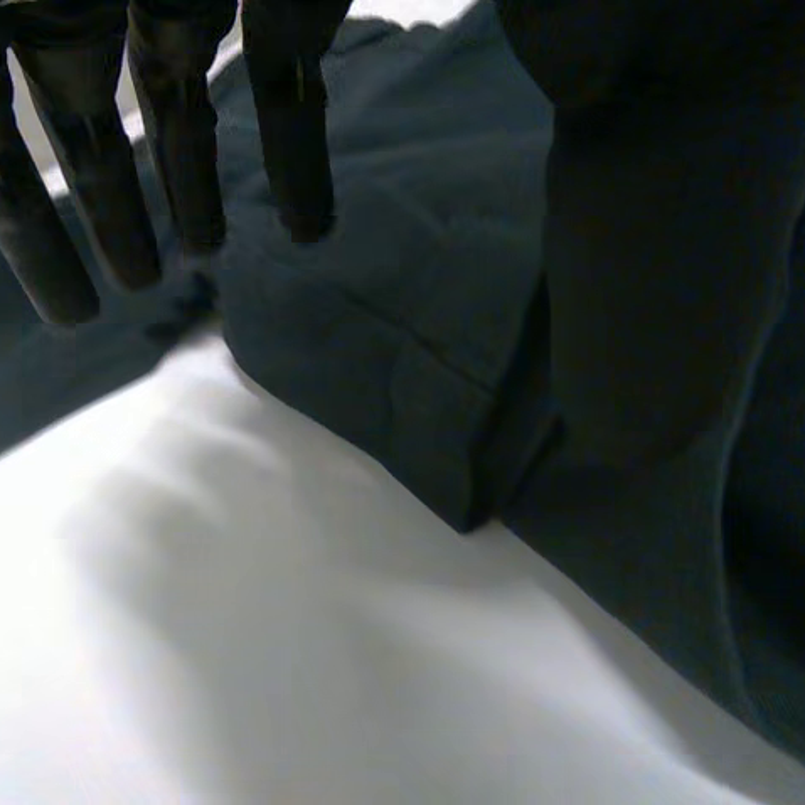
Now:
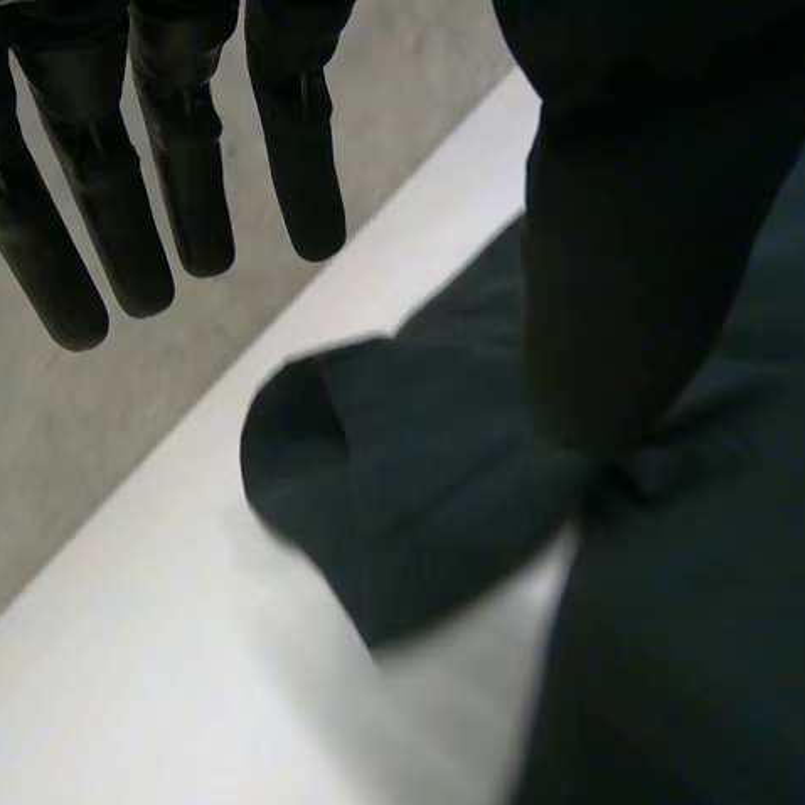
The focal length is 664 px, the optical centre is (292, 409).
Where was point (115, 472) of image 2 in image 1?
out of view
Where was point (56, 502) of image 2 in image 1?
out of view
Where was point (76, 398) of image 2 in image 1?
out of view
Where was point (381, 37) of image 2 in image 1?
out of view
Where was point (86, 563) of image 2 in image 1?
out of view
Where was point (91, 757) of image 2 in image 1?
out of view
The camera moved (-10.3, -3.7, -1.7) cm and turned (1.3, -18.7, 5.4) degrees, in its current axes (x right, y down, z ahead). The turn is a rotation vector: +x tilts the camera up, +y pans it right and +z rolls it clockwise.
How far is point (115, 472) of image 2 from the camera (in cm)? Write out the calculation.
Same point in image 1: out of view, so can't triangulate
Estimated depth ≈ 71.0 cm
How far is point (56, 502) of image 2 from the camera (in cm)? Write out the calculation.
Same point in image 1: out of view, so can't triangulate
Estimated depth ≈ 68.9 cm
